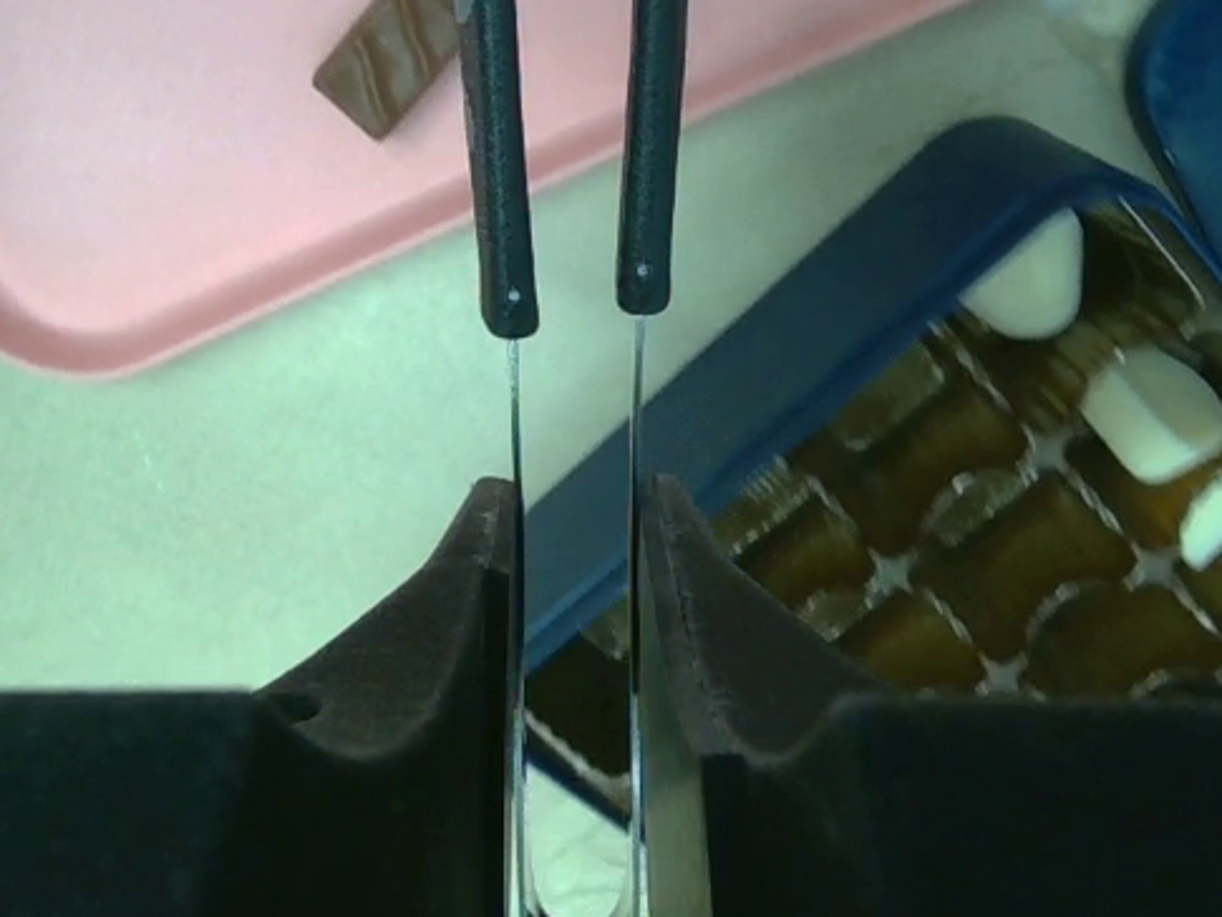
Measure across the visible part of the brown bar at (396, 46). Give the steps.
Real span ≈ 1.9 cm
Endpoints: (361, 18), (435, 78)
Apparent span = √((435 - 361)² + (78 - 18)²) = 95 px
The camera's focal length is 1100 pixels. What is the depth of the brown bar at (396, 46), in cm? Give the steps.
Depth = focal length · real span / apparent span = 1100 · 1.9 / 95 = 22.0 cm
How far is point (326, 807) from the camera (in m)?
0.04
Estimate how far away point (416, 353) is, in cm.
27.4
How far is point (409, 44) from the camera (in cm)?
22.5
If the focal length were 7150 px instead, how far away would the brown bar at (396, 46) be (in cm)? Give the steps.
Depth = focal length · real span / apparent span = 7150 · 1.9 / 95 = 143.0 cm
